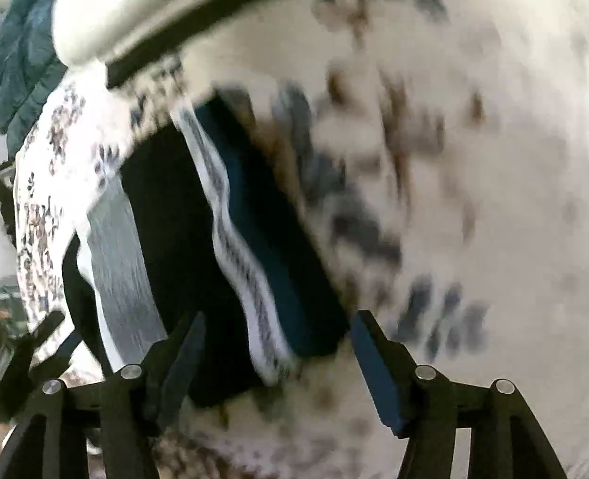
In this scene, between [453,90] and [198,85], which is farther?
[198,85]

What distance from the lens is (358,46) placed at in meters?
0.195

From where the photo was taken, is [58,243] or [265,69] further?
[58,243]

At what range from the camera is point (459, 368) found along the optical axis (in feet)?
0.583

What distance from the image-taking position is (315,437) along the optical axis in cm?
20.4

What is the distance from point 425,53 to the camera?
0.573 ft

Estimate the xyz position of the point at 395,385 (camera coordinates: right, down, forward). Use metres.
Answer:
(0.029, 0.041, 0.071)

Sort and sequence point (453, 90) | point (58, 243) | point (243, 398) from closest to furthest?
point (453, 90) < point (243, 398) < point (58, 243)

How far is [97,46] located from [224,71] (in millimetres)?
206

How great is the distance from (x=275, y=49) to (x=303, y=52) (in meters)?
0.030

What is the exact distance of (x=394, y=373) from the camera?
0.076m

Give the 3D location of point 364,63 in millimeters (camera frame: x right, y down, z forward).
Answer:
(57, -138, 194)

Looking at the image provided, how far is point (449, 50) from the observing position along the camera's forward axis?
0.547 feet

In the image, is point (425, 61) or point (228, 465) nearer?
point (425, 61)

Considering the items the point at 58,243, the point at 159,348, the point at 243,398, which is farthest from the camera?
the point at 58,243

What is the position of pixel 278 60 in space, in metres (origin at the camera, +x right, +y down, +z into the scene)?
(-0.012, -0.159, 0.224)

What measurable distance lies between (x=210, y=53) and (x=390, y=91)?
0.194m

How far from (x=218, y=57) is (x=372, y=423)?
36.2 cm

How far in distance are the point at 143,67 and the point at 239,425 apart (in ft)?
1.453

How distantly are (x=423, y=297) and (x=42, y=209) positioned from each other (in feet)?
2.387

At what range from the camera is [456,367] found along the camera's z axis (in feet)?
0.586

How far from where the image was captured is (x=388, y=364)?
0.080 meters

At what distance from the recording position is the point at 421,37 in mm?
174
